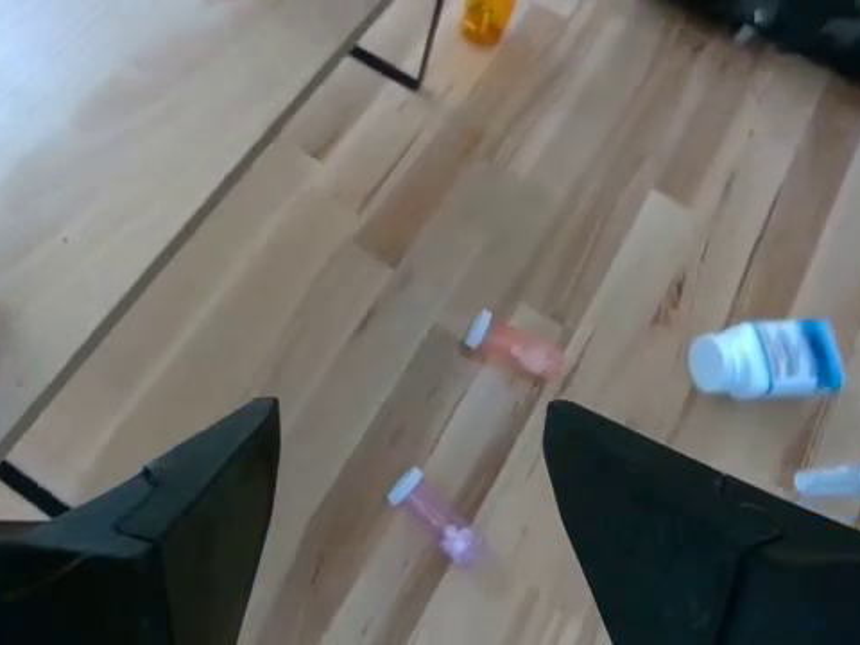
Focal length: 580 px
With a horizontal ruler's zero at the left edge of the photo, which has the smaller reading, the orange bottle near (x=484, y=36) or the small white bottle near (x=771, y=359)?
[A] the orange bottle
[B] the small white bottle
[A] the orange bottle
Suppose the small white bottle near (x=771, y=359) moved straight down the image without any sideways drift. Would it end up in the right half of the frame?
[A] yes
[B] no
[A] yes
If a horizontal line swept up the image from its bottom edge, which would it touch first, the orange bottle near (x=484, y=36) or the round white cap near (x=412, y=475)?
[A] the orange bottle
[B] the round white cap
[B] the round white cap
